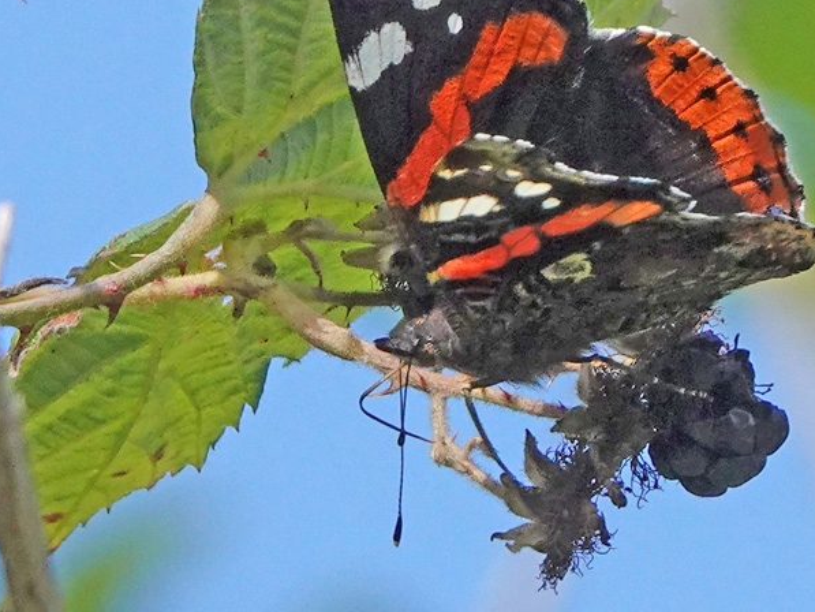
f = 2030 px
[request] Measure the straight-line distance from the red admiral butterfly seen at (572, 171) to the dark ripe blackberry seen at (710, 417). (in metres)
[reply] 0.023
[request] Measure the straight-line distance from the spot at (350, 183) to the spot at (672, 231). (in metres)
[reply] 0.028
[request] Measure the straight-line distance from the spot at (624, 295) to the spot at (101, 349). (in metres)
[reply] 0.045
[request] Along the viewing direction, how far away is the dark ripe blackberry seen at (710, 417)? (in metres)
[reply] 0.166
